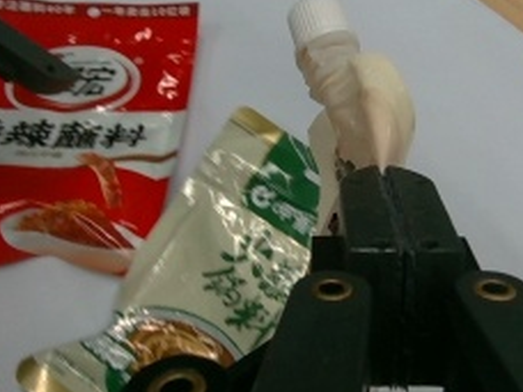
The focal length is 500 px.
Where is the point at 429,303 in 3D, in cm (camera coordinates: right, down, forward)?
(2.6, 1.6, 7.4)

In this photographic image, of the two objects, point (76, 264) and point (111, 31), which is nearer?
point (76, 264)

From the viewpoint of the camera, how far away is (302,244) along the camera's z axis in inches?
10.91

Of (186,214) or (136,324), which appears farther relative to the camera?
(186,214)

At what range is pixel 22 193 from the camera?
28.4cm

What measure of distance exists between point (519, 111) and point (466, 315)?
349 millimetres

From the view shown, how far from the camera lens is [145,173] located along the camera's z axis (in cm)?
30.5

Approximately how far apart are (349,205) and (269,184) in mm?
197

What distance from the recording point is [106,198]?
28.7cm

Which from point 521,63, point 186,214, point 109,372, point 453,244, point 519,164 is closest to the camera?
point 453,244

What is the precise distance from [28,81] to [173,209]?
10.0 cm

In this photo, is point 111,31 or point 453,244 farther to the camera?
point 111,31

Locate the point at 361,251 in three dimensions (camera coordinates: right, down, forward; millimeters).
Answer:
(15, 8, 74)

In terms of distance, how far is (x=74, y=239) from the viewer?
278 mm

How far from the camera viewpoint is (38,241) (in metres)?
0.28

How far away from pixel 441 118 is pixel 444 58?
0.07m

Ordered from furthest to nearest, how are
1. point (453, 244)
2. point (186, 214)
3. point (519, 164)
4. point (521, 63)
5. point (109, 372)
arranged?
point (521, 63), point (519, 164), point (186, 214), point (109, 372), point (453, 244)

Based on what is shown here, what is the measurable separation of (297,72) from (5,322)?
242mm

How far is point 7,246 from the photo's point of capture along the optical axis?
0.28 meters

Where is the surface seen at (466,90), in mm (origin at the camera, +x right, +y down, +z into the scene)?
(160, -82, 367)

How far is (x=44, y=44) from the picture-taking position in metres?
0.38

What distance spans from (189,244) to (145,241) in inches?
0.94

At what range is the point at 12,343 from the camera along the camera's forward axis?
0.866ft
